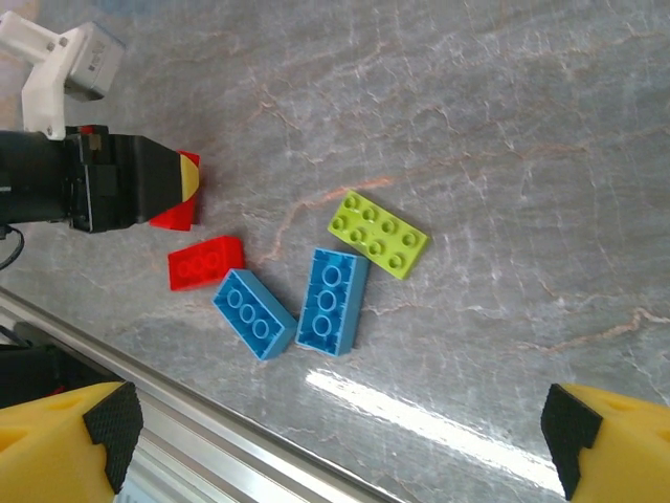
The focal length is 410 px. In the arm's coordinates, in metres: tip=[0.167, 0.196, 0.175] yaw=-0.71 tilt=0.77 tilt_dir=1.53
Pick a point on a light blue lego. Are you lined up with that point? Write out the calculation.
Light blue lego: pixel (333, 298)
Where the gripper would land if lowered vertically: (488, 341)
Gap right in the picture ≈ -0.088 m
Gap up in the picture ≈ 0.024 m
Picture right, in the arm's axes = (cos(yaw), sin(yaw)) = (cos(-0.71), sin(-0.71)) = (0.758, -0.652)
Picture up, in the arm's axes = (-sin(yaw), cos(yaw)) = (0.652, 0.758)
Move = gap right × picture right + gap up × picture up = -0.088 × (0.758, -0.652) + 0.024 × (0.652, 0.758) = (-0.051, 0.076) m
Target = tip + move = (0.167, 0.196) + (-0.051, 0.076) = (0.116, 0.272) m
Distance to move = √((-0.051)² + 0.076²) = 0.092 m
Lined up (within 0.02 m)? 0.092 ≥ 0.02, so no
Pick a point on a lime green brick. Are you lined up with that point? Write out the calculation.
Lime green brick: pixel (387, 240)
Where the gripper would land if lowered vertically: (488, 341)
Gap right in the picture ≈ -0.056 m
Gap up in the picture ≈ 0.060 m
Picture right, in the arm's axes = (cos(yaw), sin(yaw)) = (cos(-0.71), sin(-0.71)) = (0.758, -0.652)
Picture up, in the arm's axes = (-sin(yaw), cos(yaw)) = (0.652, 0.758)
Move = gap right × picture right + gap up × picture up = -0.056 × (0.758, -0.652) + 0.060 × (0.652, 0.758) = (-0.003, 0.082) m
Target = tip + move = (0.167, 0.196) + (-0.003, 0.082) = (0.164, 0.278) m
Distance to move = √((-0.003)² + 0.082²) = 0.082 m
Lined up (within 0.02 m)? 0.082 ≥ 0.02, so no
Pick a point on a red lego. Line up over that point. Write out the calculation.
Red lego: pixel (201, 264)
Where the gripper would land if lowered vertically: (488, 341)
Gap right in the picture ≈ -0.209 m
Gap up in the picture ≈ 0.051 m
Picture right, in the arm's axes = (cos(yaw), sin(yaw)) = (cos(-0.71), sin(-0.71)) = (0.758, -0.652)
Picture up, in the arm's axes = (-sin(yaw), cos(yaw)) = (0.652, 0.758)
Move = gap right × picture right + gap up × picture up = -0.209 × (0.758, -0.652) + 0.051 × (0.652, 0.758) = (-0.125, 0.175) m
Target = tip + move = (0.167, 0.196) + (-0.125, 0.175) = (0.042, 0.371) m
Distance to move = √((-0.125)² + 0.175²) = 0.215 m
Lined up already (within 0.02 m)? 0.215 ≥ 0.02, so no
